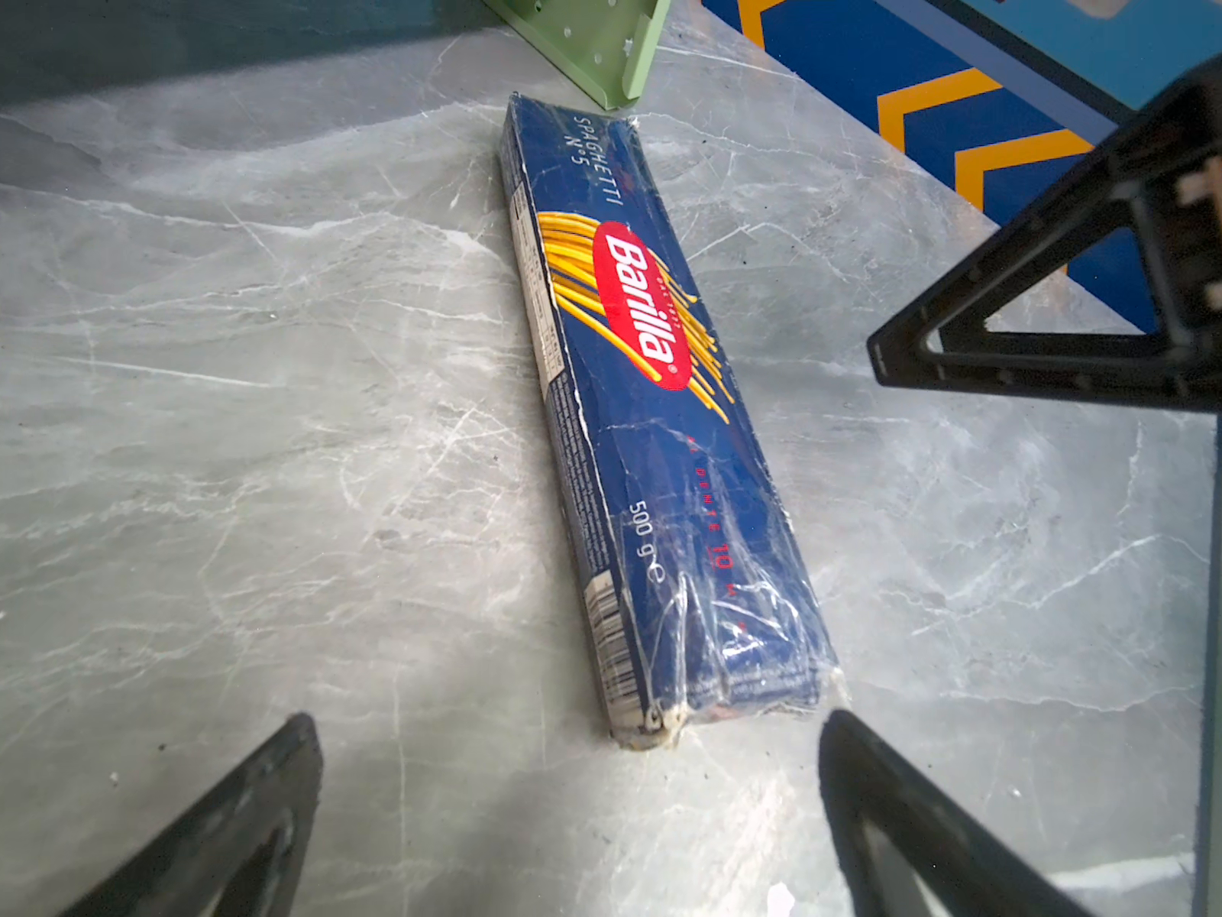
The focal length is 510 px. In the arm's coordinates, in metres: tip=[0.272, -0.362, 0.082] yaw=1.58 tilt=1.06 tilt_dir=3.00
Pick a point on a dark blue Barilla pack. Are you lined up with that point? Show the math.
Dark blue Barilla pack: pixel (710, 641)
Going straight down, the gripper lands at: (509, 768)
Offset right in the picture ≈ 0.047 m
Offset up in the picture ≈ 0.026 m
Picture right, in the arm's axes = (cos(yaw), sin(yaw)) = (cos(1.58), sin(1.58)) = (-0.009, 1.000)
Picture up, in the arm's axes = (-sin(yaw), cos(yaw)) = (-1.000, -0.009)
Move = offset right × picture right + offset up × picture up = 0.047 × (-0.009, 1.000) + 0.026 × (-1.000, -0.009) = (-0.026, 0.047) m
New position = tip + move = (0.272, -0.362) + (-0.026, 0.047) = (0.246, -0.315) m
Distance to move = √((-0.026)² + 0.047²) = 0.054 m
Lined up (within 0.02 m)? 0.054 ≥ 0.02, so no
